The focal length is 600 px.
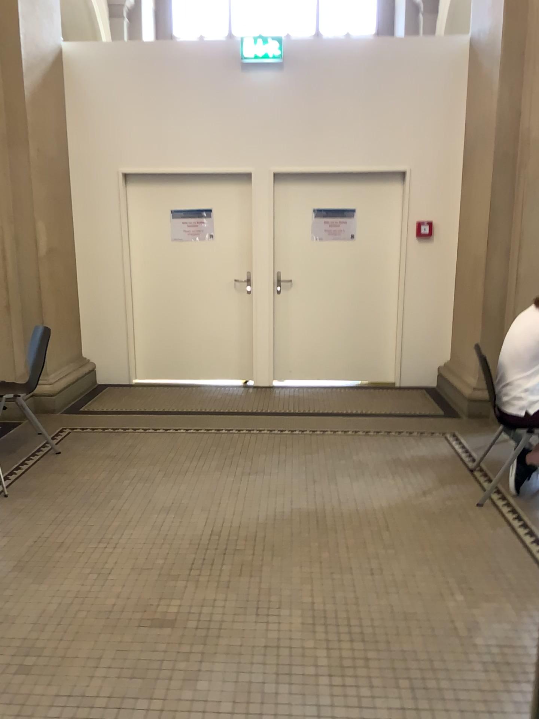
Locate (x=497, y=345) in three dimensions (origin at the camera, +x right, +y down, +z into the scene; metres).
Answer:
(1.79, -0.09, 4.72)

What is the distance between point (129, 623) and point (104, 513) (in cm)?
96

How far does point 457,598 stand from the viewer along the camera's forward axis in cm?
237

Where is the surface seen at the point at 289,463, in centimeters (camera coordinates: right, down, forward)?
(12, 68, 380)

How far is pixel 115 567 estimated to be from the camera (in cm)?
259

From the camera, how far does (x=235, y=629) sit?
7.18 feet

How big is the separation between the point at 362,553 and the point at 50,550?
143 cm

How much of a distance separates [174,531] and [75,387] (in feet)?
8.00

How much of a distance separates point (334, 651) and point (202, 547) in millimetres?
883

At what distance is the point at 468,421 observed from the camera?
4582mm

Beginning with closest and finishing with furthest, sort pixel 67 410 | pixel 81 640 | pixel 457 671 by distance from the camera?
pixel 457 671 → pixel 81 640 → pixel 67 410

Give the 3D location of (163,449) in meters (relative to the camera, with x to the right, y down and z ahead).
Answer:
(-0.74, 0.63, 4.06)

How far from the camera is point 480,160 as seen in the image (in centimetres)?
470

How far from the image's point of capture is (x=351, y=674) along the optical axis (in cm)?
196

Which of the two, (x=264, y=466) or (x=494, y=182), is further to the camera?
(x=494, y=182)

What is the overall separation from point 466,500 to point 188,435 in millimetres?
2013

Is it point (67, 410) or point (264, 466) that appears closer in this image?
point (264, 466)

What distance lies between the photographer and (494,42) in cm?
438

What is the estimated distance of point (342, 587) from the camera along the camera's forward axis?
2.44 meters

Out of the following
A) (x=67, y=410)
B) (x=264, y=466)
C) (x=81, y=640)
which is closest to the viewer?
(x=81, y=640)

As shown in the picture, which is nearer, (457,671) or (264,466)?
(457,671)

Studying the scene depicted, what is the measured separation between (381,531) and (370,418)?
5.98 ft

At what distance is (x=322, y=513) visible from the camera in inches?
122
